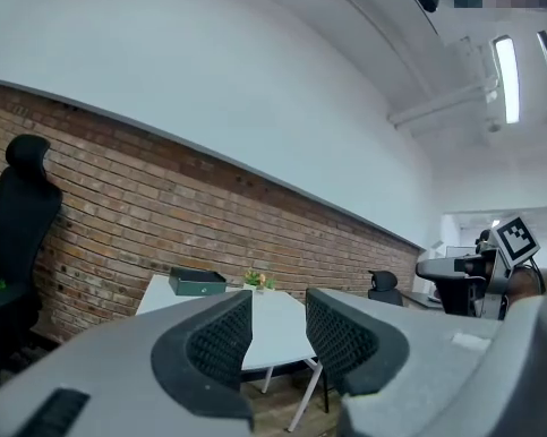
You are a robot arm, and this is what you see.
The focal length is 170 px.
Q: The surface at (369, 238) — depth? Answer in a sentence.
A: Measured from the camera, the surface at (369, 238) is 1.66m away.
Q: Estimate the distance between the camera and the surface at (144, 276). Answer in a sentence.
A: The picture puts the surface at (144, 276) at a depth of 0.79m.
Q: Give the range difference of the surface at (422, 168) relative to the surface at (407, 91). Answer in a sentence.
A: Relative to the camera, the surface at (422, 168) is deeper than the surface at (407, 91) by 0.76m.
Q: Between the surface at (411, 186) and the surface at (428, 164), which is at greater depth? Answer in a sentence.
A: Between the surface at (428, 164) and the surface at (411, 186), the one that lies farther from the camera is the surface at (428, 164).
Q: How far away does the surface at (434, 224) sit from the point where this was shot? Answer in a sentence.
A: The z-distance from the camera to the surface at (434, 224) is 2.34m.
